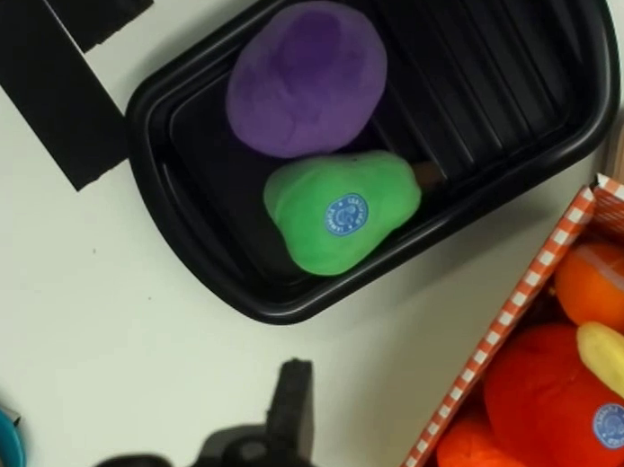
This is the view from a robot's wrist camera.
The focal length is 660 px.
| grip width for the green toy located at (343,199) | 7.4 cm. |
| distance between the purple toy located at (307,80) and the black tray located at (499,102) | 11.4 cm. |
